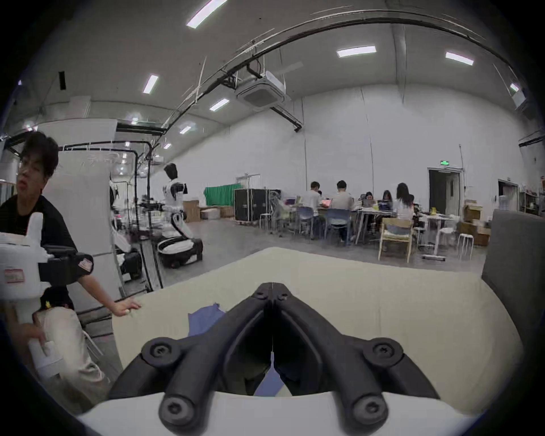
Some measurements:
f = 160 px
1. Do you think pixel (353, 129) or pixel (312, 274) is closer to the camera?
pixel (312, 274)
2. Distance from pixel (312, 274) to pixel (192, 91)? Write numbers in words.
seven hundred nineteen centimetres
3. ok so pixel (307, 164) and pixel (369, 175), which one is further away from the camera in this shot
pixel (307, 164)
